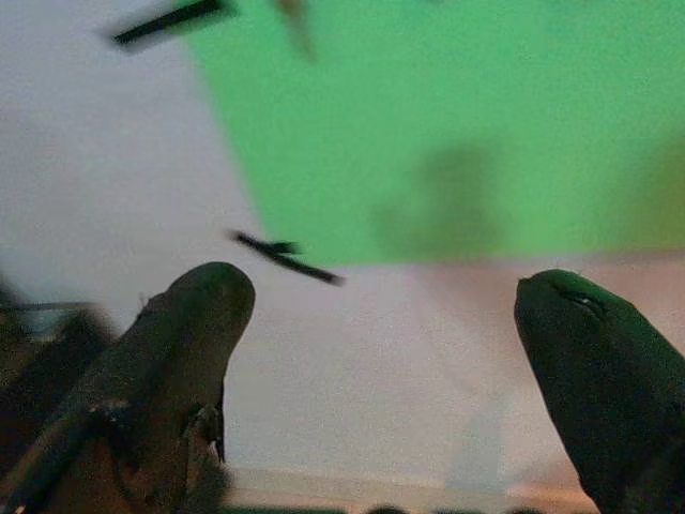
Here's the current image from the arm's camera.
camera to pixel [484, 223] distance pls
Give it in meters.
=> 0.380 meters.
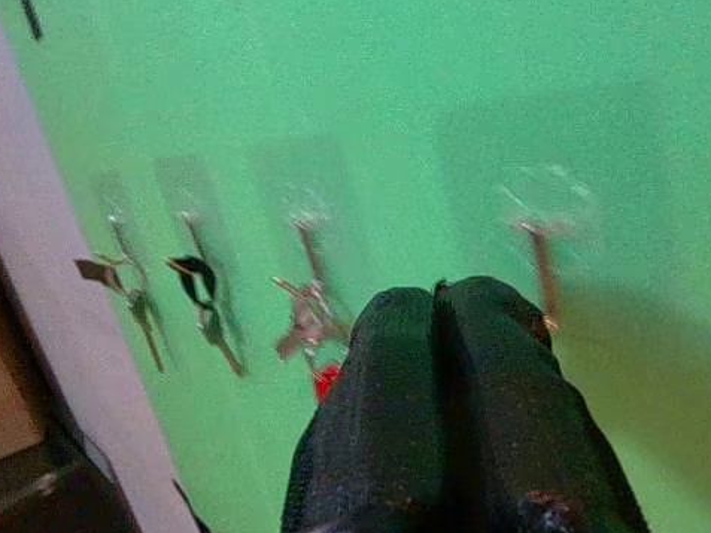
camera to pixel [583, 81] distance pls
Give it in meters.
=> 0.099 meters.
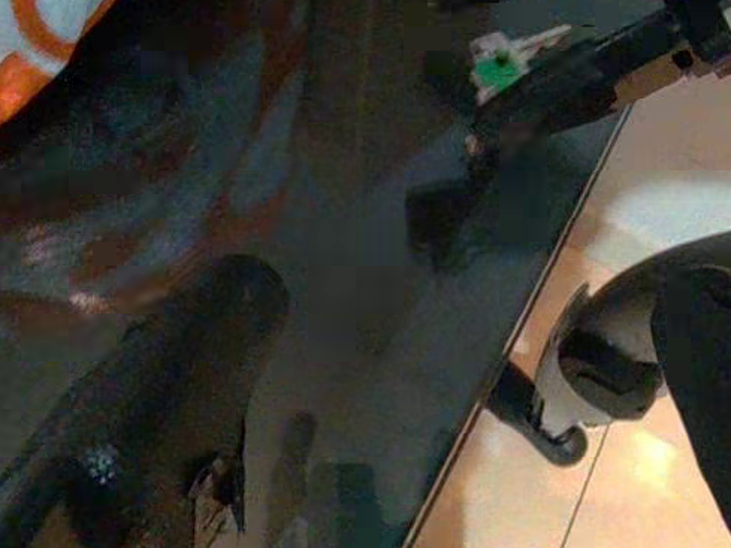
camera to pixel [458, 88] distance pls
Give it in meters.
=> 0.248 meters.
